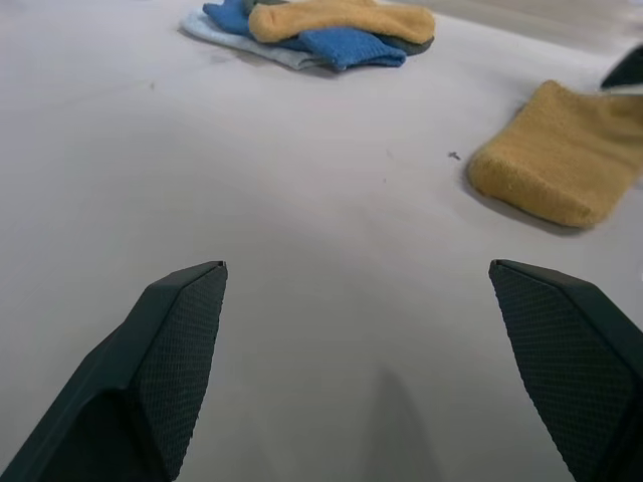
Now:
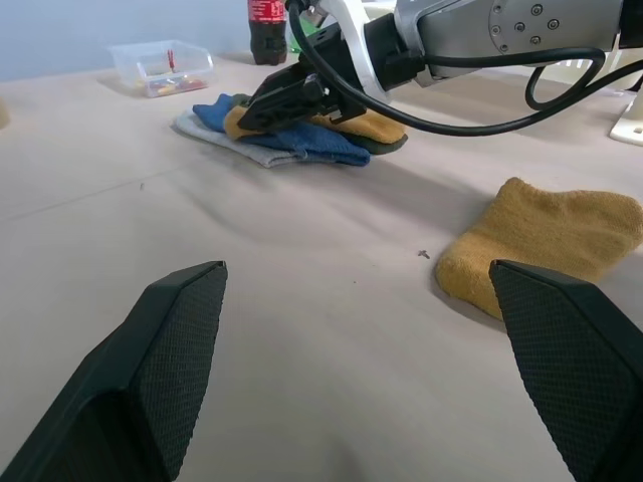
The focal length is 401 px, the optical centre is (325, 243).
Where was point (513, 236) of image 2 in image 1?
[548, 138]
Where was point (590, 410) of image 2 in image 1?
on the gripper
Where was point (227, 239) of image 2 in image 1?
[254, 139]
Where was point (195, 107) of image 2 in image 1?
[206, 7]
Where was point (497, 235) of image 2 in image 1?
[532, 137]
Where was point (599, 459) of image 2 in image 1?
on the gripper
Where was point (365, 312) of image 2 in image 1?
[399, 207]
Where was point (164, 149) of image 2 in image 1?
[177, 52]
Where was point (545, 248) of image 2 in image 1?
[580, 150]
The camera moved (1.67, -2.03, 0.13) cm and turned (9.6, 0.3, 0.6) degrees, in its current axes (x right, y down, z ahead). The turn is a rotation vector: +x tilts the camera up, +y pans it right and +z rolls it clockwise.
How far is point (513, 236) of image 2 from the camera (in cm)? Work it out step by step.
Same point in image 1: (548, 138)
Lens distortion: small
With the camera's turn undone = (548, 138) rotated by (-9.6, -0.3, -0.6) degrees = (538, 205)
Parallax in y = 205 - 236 = -31 px
Pixels from centre = 205 - 243 = -38 px
Depth = (focal length * move down - pixels from centre * move ahead) / parallax = (401 * (-2.03) - (-38) * 0.13) / (-31) = (-814.03 - (-4.94)) / (-31) = -809.09 / (-31) = 26.1 cm
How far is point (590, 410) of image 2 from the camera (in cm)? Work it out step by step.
Same point in image 1: it moves with the camera, so can't triangulate
Estimated depth: about 6.6 cm
